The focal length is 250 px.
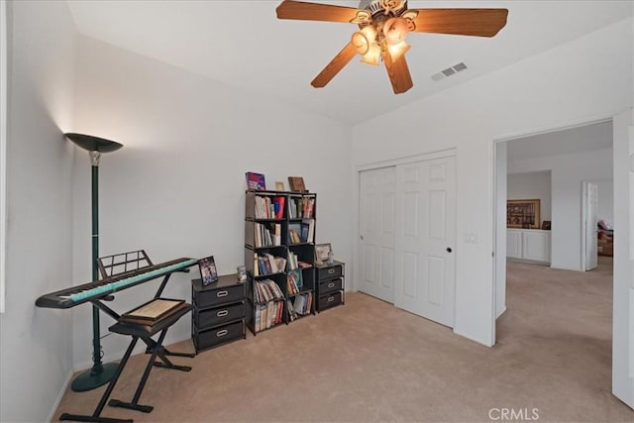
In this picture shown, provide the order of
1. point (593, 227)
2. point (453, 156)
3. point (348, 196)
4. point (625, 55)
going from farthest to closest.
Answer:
point (593, 227), point (348, 196), point (453, 156), point (625, 55)

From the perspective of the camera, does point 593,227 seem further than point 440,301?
Yes

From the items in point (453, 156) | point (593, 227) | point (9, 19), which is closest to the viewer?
point (9, 19)

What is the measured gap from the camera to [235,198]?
2.88m

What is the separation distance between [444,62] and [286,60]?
150 cm

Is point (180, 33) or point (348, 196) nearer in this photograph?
point (180, 33)

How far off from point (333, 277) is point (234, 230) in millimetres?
1461

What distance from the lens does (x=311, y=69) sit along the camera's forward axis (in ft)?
8.24

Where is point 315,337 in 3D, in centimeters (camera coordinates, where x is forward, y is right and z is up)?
(262, -2, -132)

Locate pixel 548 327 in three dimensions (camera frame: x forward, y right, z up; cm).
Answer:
(285, 265, -133)

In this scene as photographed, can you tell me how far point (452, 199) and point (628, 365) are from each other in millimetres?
1757

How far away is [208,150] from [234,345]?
6.70 ft

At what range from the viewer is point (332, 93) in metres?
3.04

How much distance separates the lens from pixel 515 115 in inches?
92.7

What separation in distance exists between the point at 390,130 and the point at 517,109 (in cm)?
145

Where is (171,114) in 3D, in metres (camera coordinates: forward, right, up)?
(2.49, -1.45, 0.97)

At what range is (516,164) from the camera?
628cm

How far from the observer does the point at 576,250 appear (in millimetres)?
5402

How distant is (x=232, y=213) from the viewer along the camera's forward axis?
2854 mm

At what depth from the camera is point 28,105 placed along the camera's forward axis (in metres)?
1.33

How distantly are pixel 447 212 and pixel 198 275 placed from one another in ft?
9.47

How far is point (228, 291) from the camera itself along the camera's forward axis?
2.46 metres

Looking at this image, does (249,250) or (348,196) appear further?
(348,196)
